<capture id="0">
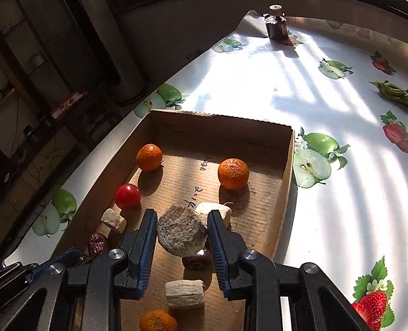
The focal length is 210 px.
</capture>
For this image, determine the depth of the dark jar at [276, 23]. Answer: Roughly 407 mm
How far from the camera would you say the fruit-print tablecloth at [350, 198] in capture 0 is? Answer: Roughly 183 mm
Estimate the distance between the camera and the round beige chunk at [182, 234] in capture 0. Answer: Roughly 104 mm
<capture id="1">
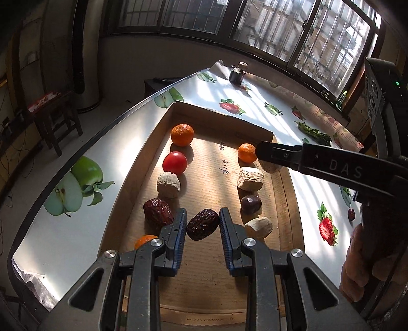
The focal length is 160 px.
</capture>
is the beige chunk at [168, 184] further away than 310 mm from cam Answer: Nope
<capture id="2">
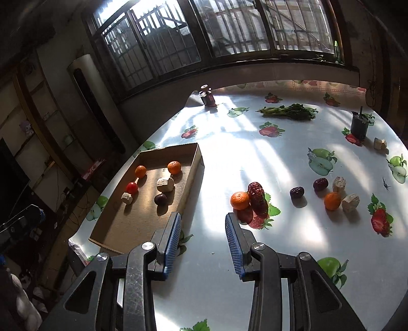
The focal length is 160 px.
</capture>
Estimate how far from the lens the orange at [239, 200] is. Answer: Roughly 248 mm
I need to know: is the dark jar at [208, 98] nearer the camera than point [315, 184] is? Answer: Nope
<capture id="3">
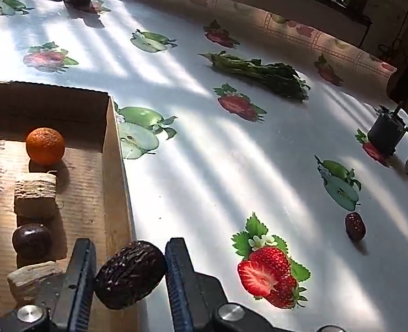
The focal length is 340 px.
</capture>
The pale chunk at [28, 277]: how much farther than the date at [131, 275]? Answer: Roughly 59 mm
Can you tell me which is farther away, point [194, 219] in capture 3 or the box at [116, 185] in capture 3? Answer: Point [194, 219] in capture 3
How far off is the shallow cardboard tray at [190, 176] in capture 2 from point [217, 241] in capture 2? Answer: Roughly 145 mm
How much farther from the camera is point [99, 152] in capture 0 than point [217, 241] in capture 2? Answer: 47 mm
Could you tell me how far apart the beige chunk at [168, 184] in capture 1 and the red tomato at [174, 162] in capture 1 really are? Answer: Roughly 33 mm
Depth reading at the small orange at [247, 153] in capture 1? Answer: Roughly 238 mm
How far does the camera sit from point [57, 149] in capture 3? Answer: Roughly 258 mm
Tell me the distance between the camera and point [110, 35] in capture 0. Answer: Roughly 1358 mm
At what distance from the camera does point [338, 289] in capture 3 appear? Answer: Roughly 287 mm
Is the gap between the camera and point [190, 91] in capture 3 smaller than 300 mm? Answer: Nope
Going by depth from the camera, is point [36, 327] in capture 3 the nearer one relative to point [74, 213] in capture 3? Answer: Yep
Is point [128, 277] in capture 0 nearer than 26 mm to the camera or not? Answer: Nope
